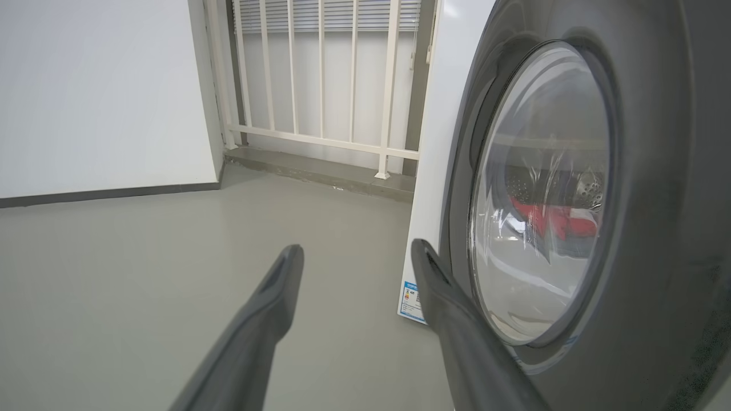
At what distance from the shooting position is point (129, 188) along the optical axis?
3.769 feet

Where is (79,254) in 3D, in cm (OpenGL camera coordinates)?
(-82.7, -16.1, -78.4)

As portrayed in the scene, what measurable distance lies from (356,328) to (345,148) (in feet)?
2.672

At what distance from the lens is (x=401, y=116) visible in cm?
114.0

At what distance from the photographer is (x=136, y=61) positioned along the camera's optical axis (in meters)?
1.000

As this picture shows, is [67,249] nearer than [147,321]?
No

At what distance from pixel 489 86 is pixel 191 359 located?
71.3cm

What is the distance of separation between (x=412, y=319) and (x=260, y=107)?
1207mm

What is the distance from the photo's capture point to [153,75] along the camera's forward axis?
3.392 ft

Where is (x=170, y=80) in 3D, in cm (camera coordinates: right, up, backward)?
(-74.5, 45.9, -106.1)

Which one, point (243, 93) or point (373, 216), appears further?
point (243, 93)

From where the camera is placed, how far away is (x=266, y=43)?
1.206 m

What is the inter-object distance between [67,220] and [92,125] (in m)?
0.365

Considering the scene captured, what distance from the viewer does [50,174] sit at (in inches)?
40.58

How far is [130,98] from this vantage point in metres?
1.037

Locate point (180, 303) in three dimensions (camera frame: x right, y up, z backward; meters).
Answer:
(-0.436, -0.249, -0.662)

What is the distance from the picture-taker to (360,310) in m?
0.690

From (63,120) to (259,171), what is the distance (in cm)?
76.0

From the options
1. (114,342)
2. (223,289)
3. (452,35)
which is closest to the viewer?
(452,35)

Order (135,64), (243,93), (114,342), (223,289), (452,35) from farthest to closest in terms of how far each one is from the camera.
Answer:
1. (243,93)
2. (135,64)
3. (223,289)
4. (114,342)
5. (452,35)

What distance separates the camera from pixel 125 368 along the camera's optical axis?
50.6 centimetres

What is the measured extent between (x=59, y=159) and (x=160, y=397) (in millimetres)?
1110
